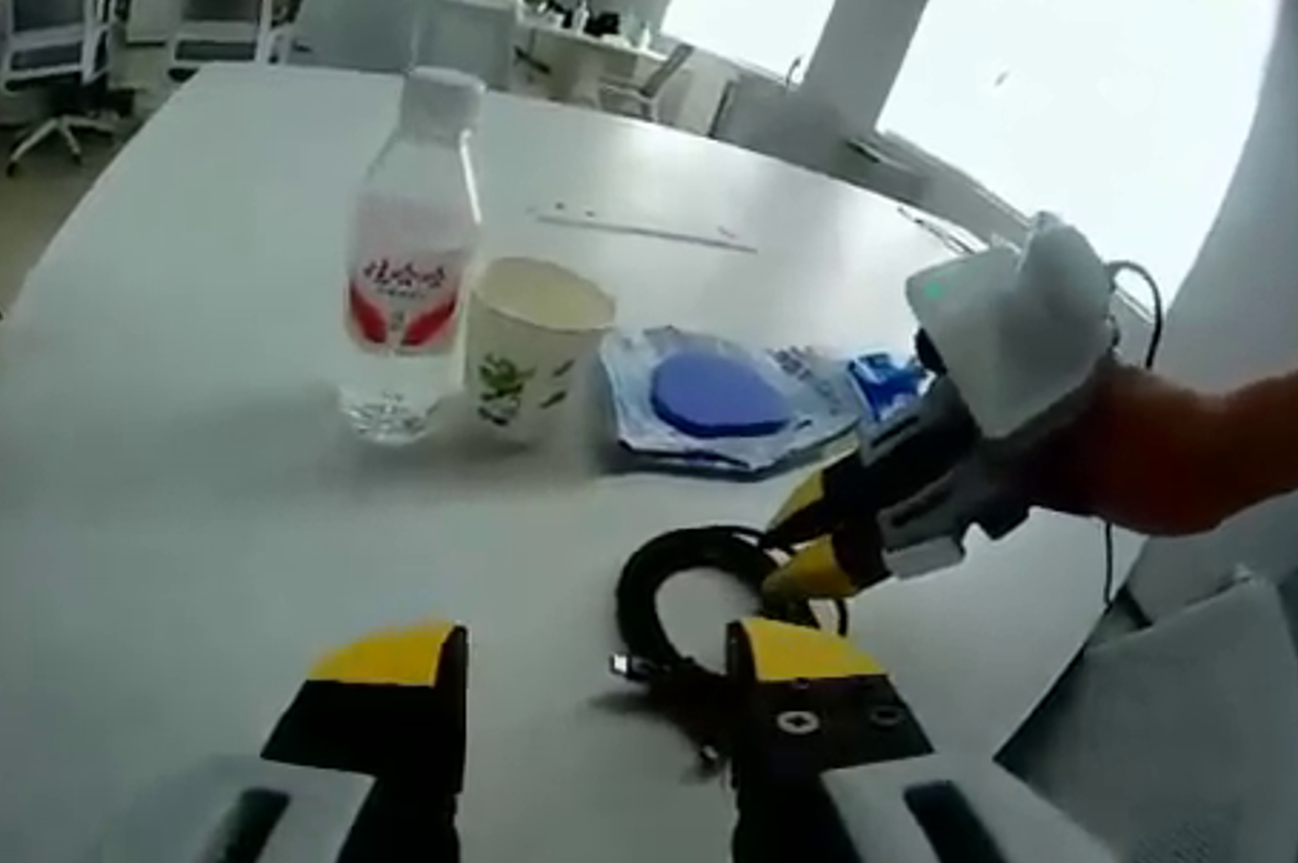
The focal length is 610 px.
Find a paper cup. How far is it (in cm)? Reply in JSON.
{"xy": [527, 341], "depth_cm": 27.3}
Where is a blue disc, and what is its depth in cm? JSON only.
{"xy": [710, 395], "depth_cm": 39.0}
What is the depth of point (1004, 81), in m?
2.213
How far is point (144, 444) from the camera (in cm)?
22.6
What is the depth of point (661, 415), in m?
0.364
